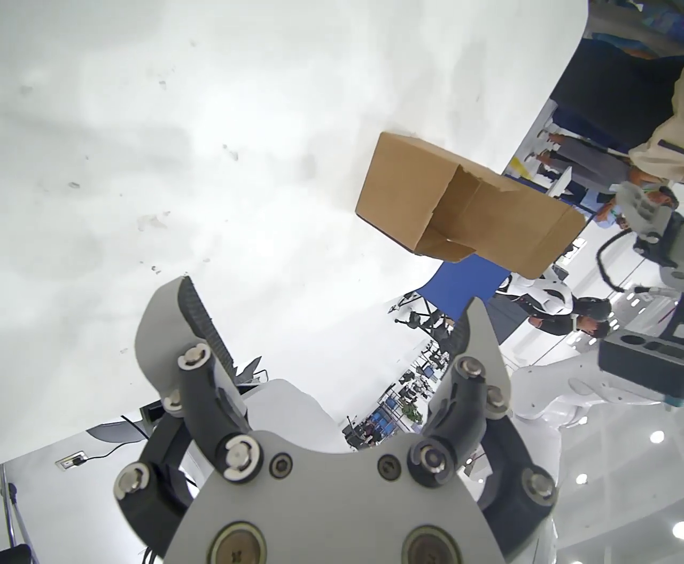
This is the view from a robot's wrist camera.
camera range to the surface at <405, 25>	7 inches
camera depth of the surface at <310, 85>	6 inches
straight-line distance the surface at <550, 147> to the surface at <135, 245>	169 inches
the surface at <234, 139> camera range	6 inches
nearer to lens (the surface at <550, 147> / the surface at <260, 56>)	The surface at <260, 56>
